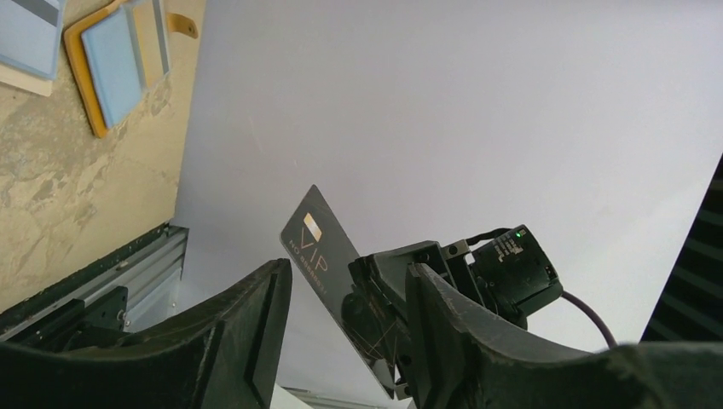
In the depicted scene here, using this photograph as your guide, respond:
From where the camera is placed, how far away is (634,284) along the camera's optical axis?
27.66 inches

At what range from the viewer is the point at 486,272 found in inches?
12.10

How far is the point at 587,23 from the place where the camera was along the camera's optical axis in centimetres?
60.5

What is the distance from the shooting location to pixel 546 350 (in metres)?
0.062

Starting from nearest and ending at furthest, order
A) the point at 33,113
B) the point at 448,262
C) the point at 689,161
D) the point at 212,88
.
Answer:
the point at 448,262 → the point at 33,113 → the point at 212,88 → the point at 689,161

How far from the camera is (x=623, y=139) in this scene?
0.644 metres

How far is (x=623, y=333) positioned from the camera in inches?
28.50

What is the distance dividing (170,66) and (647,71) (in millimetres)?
747

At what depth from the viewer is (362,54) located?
60.5cm

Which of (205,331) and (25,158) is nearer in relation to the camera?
(205,331)

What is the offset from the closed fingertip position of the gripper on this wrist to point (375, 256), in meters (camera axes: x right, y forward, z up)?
(0.012, 0.039, 0.000)

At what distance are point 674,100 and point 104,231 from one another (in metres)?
0.887

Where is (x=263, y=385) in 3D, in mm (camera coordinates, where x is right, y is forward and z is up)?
(-31, 109, -53)

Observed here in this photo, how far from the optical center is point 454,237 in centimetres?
67.6

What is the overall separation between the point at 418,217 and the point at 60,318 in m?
0.511

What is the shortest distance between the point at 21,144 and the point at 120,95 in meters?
0.108

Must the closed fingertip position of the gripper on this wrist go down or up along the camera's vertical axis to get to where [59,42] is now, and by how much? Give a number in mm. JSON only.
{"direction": "up", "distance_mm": 149}

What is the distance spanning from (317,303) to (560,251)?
1.534 ft

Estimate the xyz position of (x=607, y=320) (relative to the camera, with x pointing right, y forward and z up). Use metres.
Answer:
(0.475, 0.717, -0.224)

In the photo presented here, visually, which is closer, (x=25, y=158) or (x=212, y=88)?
(x=25, y=158)

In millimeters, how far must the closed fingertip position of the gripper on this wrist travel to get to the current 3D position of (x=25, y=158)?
292

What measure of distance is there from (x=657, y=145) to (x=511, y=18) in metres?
0.347

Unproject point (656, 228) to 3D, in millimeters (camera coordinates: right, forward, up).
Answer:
(543, 680, -40)

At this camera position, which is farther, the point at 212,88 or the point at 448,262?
the point at 212,88

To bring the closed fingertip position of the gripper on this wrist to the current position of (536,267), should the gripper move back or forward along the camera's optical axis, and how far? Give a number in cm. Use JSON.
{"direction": "forward", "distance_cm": 15.7}

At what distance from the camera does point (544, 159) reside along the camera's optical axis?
0.651 metres

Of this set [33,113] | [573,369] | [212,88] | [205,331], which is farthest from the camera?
[212,88]
